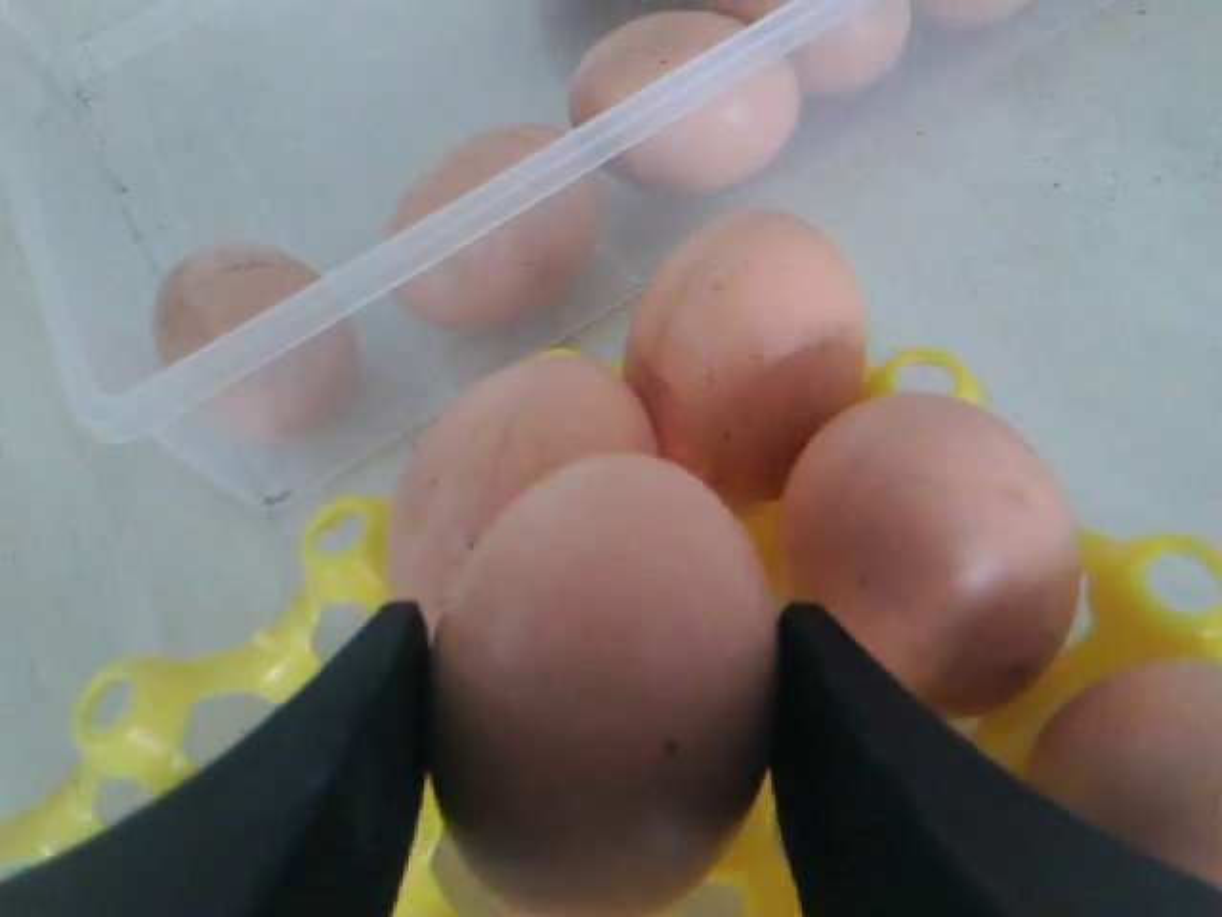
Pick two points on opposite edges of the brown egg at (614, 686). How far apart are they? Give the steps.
Physical size ≈ 3.8 cm
Edges: (433, 681), (773, 691)
Size in pixels = sqrt((773 - 433)^2 + (691 - 681)^2) = 340 px
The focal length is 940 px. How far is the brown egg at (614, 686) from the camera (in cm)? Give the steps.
Distance = focal length * physical size / size in pixels = 940 * 3.8 / 340 = 10.5 cm
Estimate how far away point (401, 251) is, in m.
0.19
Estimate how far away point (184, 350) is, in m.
0.23
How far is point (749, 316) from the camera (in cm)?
15.1
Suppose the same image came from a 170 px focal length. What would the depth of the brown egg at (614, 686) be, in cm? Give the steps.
Distance = focal length * physical size / size in pixels = 170 * 3.8 / 340 = 1.9 cm
